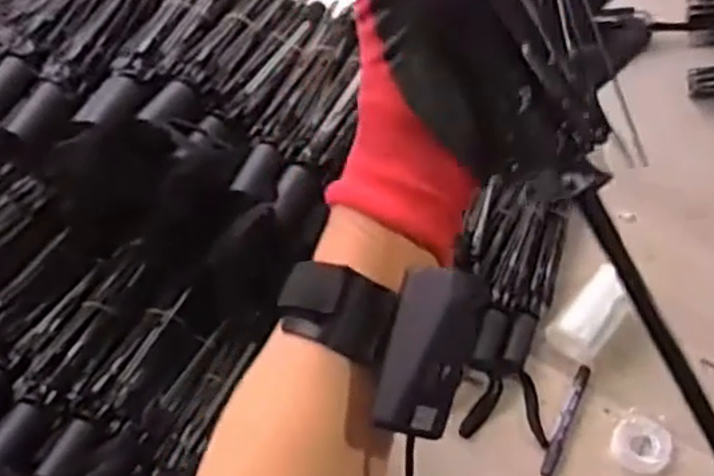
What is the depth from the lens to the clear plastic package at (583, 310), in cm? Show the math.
Edge pixels: (614, 269), (556, 352)
Physical span parallel to the image plane ≈ 10.7 cm
Span in pixels = √((614 − 556)² + (352 − 269)²) = 101 px
Focal length ≈ 820 px
Distance from the camera = focal length × physical span ÷ span in pixels = 820 × 10.7 ÷ 101 = 86.9 cm
